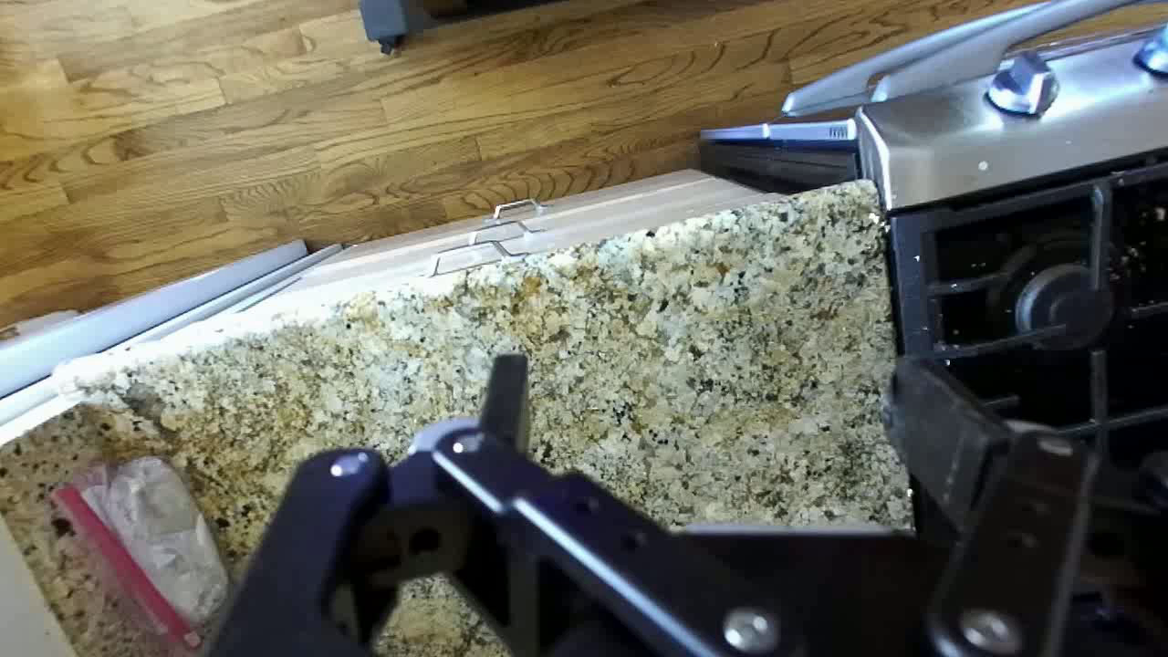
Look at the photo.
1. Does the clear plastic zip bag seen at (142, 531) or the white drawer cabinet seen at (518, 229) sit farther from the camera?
The white drawer cabinet is deeper.
